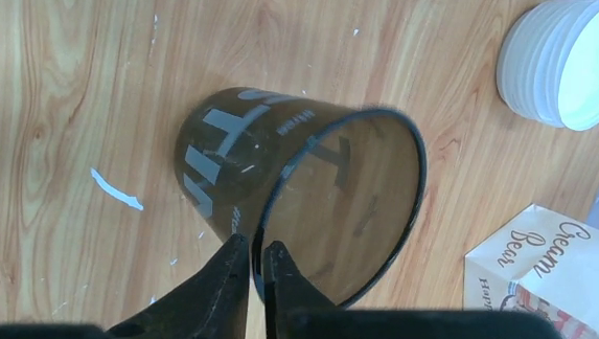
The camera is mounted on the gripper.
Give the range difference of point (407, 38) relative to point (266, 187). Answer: 15.0 cm.
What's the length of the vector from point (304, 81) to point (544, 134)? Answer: 30.0 cm.
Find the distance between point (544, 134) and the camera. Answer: 44.7 cm.
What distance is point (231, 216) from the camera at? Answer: 16.1 cm.
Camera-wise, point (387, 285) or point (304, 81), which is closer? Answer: Point (304, 81).
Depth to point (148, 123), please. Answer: 21.2 cm.
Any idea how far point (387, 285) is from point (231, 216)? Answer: 25.0 cm.
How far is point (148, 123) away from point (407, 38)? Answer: 17.5 cm.
